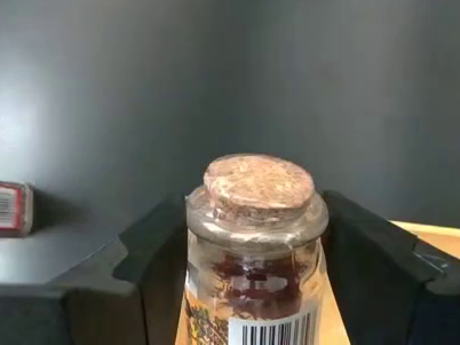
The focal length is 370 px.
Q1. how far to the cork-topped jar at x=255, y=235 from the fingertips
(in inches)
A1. 0.9

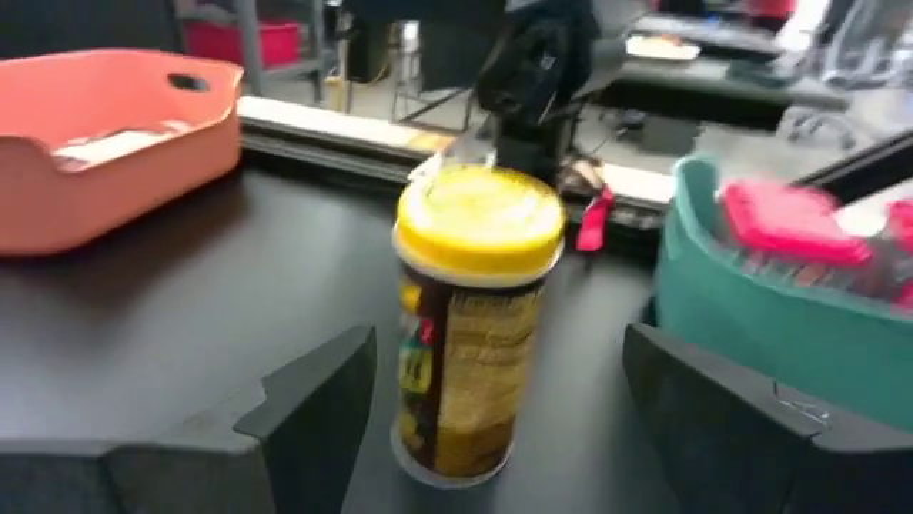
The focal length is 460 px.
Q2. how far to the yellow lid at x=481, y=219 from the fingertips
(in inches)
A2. 1.4

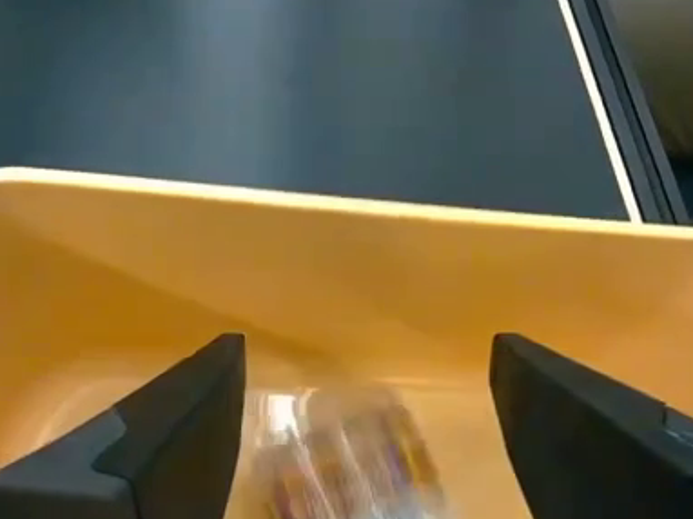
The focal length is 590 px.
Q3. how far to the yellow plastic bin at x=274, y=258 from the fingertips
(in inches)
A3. 1.2

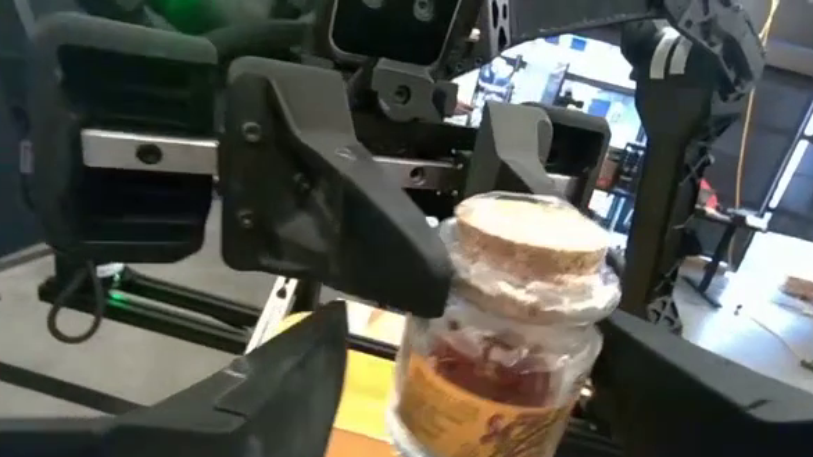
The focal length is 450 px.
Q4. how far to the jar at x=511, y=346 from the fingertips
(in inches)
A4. 1.2

